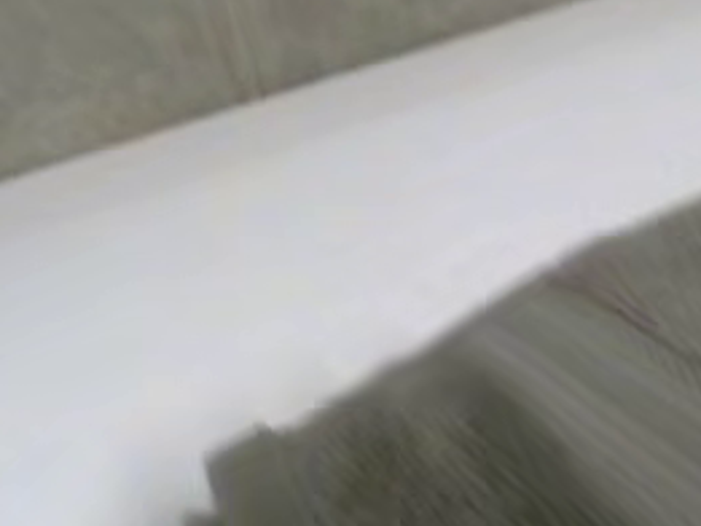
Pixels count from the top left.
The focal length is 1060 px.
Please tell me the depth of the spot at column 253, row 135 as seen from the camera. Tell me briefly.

The spot at column 253, row 135 has a depth from the camera of 65.4 centimetres.

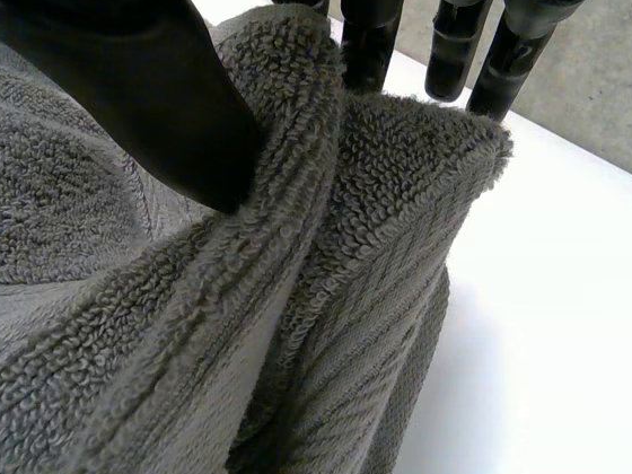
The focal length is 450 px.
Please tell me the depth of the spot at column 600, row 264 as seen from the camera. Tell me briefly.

The spot at column 600, row 264 has a depth from the camera of 34.0 centimetres.

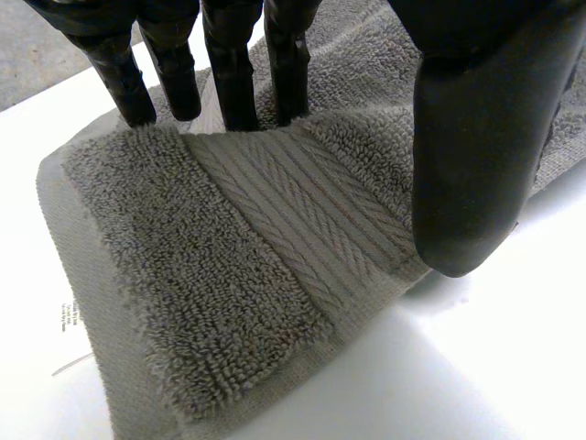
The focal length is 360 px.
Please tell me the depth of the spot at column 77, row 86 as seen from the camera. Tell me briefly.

The spot at column 77, row 86 has a depth from the camera of 50.6 centimetres.

